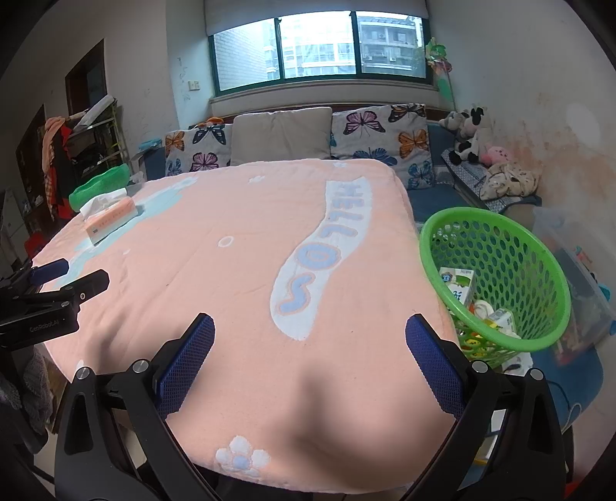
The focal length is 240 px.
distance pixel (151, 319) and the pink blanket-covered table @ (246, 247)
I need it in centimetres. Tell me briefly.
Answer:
Somewhere around 16.9 centimetres.
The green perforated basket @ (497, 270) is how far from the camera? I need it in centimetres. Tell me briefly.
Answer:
About 35.5 centimetres from the camera.
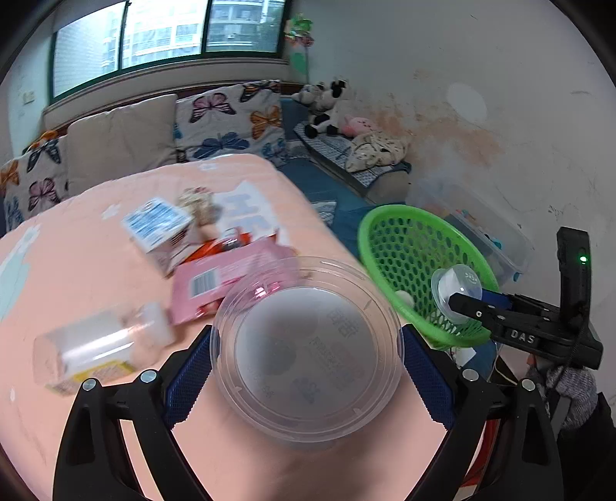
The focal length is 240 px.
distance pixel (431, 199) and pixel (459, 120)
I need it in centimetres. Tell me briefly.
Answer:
Somewhere around 45.3 centimetres.
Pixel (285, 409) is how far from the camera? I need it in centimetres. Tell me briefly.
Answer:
About 9.5 centimetres from the camera.
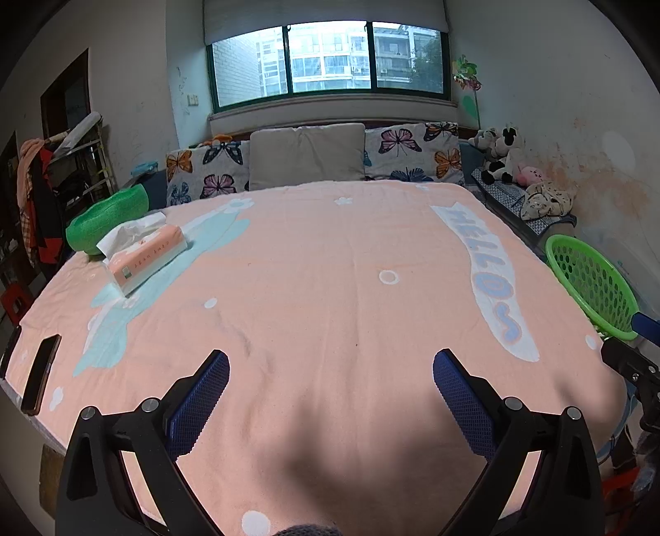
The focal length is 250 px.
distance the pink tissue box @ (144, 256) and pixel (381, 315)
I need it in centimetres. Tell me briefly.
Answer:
Somewhere around 37.9 centimetres.
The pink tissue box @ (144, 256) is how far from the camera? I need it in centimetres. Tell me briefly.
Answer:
About 34.2 centimetres from the camera.
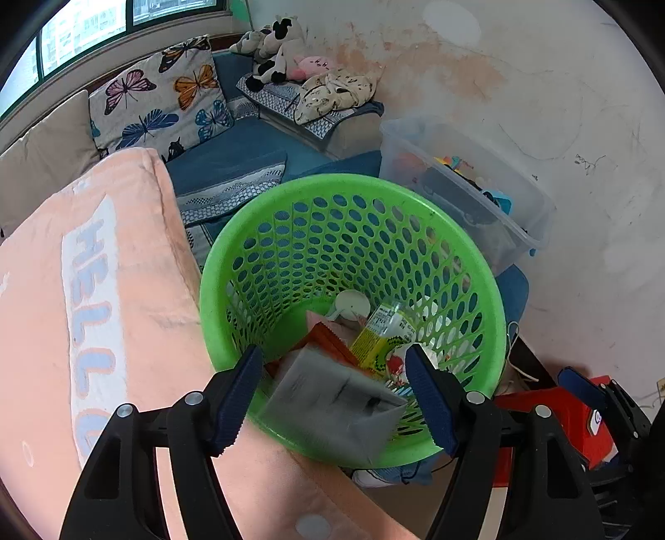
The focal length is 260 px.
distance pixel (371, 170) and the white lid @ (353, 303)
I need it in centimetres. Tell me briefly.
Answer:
Somewhere around 59.1 centimetres.
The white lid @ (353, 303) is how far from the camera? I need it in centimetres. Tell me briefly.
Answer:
About 36.3 centimetres from the camera.
